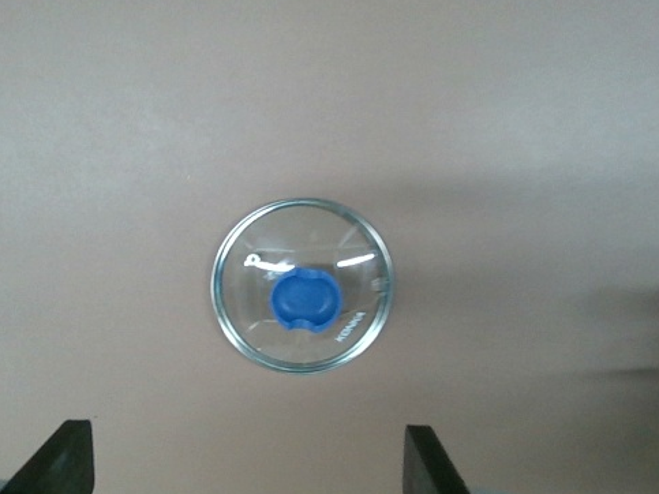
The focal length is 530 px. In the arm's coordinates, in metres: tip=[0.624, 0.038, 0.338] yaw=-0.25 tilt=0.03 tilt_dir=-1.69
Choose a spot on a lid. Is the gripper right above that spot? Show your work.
Lid: at (295, 303)
Going straight down, the gripper lands at: (270, 277)
Gap right in the picture: about 0.021 m
Gap up in the picture: about -0.015 m
Picture right, in the arm's axes = (cos(yaw), sin(yaw)) = (cos(-0.25), sin(-0.25)) = (0.969, -0.247)
Picture up, in the arm's axes = (-sin(yaw), cos(yaw)) = (0.247, 0.969)
Move = gap right * picture right + gap up * picture up = 0.021 * (0.969, -0.247) + (-0.015) * (0.247, 0.969) = (0.017, -0.020) m
New position = tip + move = (0.624, 0.038) + (0.017, -0.020) = (0.641, 0.018) m
Distance to move = sqrt(0.017^2 + (-0.020)^2) = 0.026 m
Lined up (within 0.02 m)? 0.026 >= 0.02, so no
